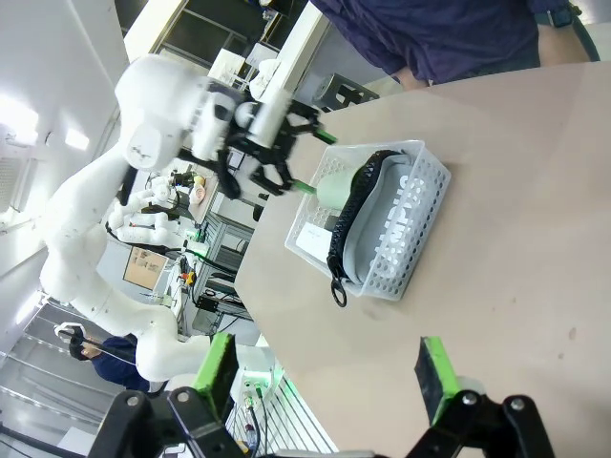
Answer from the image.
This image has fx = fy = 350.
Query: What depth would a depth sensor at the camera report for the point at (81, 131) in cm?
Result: 335.7
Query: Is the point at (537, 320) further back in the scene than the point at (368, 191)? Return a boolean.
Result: false
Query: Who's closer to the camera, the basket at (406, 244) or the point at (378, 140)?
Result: basket at (406, 244)
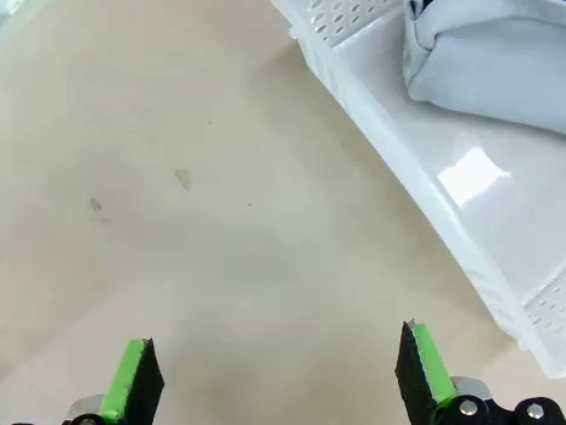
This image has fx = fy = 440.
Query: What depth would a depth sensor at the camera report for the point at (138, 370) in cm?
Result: 11.2
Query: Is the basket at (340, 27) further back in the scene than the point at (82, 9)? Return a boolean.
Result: false
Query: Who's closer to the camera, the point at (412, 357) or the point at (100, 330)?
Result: point at (412, 357)
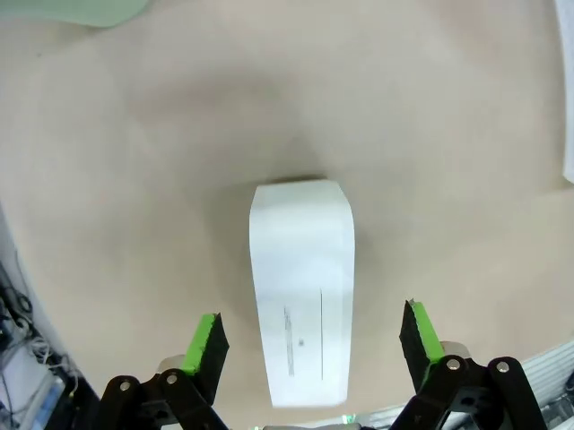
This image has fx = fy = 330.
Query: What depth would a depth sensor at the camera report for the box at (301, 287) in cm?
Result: 14.8
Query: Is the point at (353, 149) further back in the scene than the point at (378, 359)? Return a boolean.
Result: false
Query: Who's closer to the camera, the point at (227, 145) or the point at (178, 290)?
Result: point at (227, 145)
